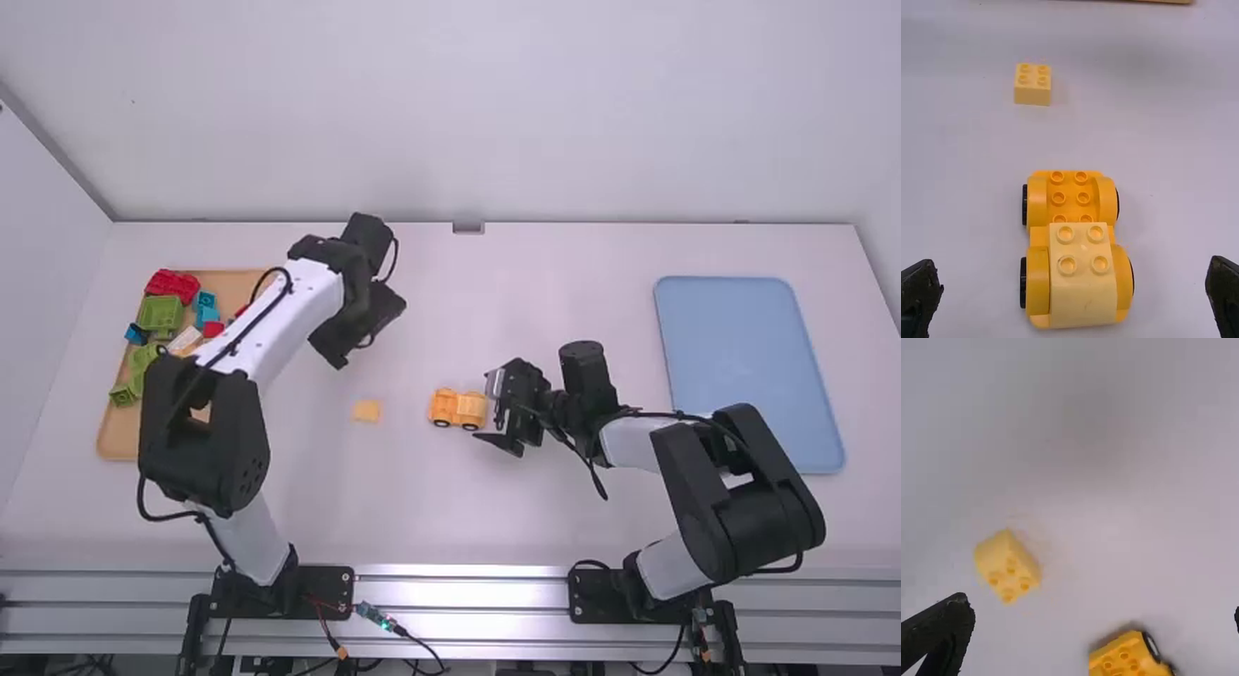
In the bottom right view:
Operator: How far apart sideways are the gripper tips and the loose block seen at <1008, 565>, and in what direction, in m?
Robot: 0.068 m to the left
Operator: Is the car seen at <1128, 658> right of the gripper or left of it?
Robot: right
